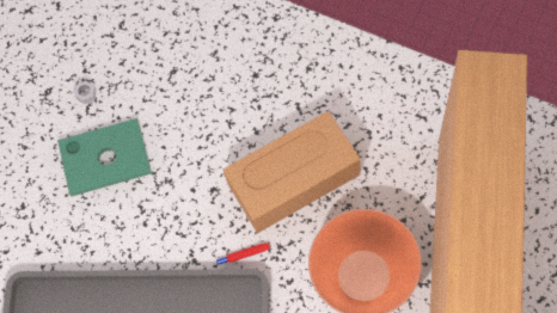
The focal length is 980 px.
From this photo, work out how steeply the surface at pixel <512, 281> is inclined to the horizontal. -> Approximately 0 deg.
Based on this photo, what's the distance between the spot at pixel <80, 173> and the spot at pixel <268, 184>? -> Approximately 19 cm.
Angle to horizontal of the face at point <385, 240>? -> Approximately 58 deg.
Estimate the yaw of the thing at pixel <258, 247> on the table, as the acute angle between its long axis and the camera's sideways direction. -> Approximately 17 deg.
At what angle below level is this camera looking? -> Approximately 68 deg.
